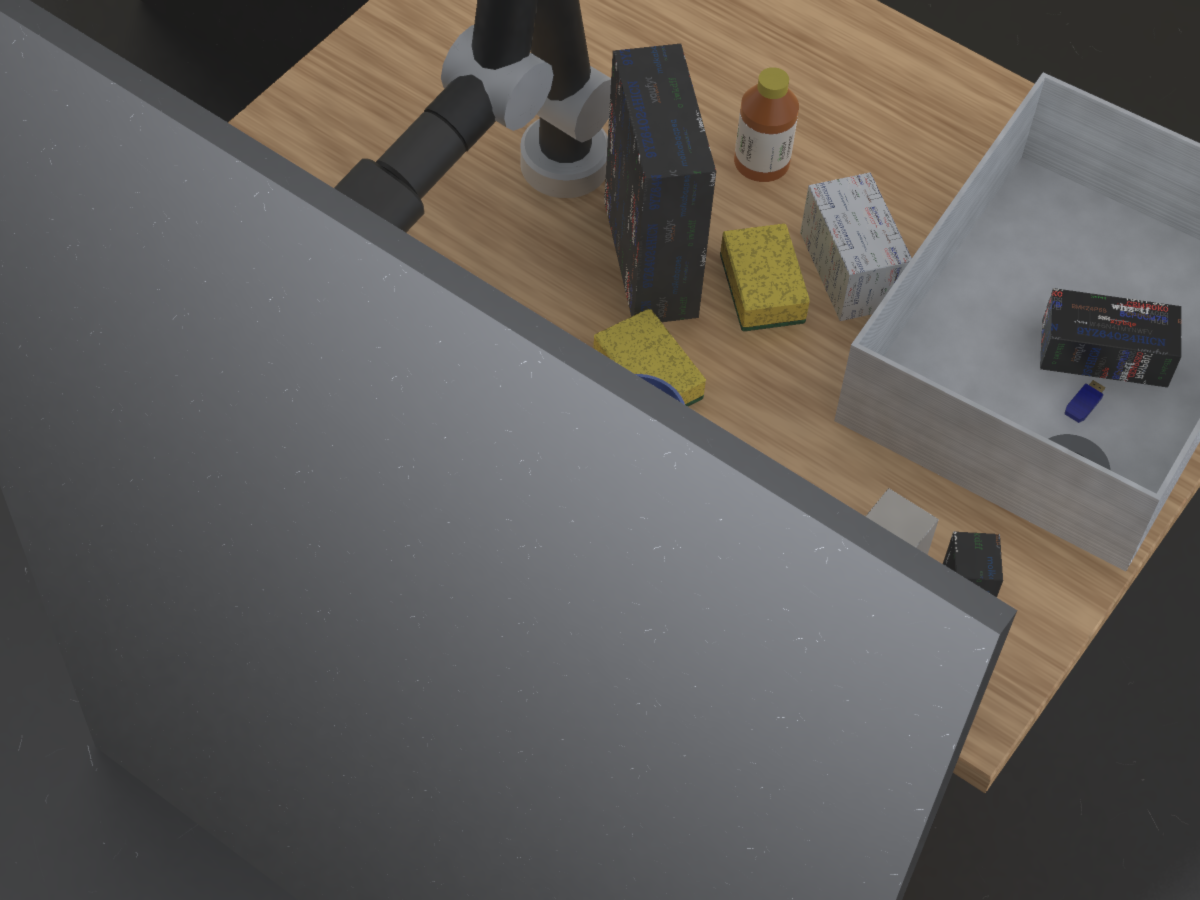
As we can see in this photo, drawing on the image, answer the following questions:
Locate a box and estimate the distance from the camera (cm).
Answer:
[658, 181], 189.3 cm

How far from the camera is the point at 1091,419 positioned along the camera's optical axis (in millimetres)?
2020

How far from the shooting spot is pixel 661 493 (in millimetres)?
1360

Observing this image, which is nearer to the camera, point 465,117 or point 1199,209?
point 465,117

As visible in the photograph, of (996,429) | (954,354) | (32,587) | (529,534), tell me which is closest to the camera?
(529,534)

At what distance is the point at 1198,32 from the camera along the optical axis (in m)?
3.507

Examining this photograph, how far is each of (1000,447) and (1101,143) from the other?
0.403 meters

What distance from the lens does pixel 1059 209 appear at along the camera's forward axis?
216.3 cm

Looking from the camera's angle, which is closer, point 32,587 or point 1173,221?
point 1173,221

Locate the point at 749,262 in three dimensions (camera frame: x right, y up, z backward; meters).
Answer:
(0.144, 0.181, -2.068)

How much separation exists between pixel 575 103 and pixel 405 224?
0.864 ft

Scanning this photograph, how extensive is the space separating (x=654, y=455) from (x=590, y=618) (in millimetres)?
253

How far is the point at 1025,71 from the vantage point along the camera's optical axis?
135.61 inches

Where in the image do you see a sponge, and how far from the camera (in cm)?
[651, 354], 200.9 cm

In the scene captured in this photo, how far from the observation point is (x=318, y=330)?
59.27 inches

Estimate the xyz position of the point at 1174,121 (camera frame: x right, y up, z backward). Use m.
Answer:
(0.911, 0.521, -3.395)

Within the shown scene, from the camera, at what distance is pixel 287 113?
2203 millimetres

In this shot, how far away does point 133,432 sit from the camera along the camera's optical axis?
1871 millimetres

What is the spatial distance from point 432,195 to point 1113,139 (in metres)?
0.678
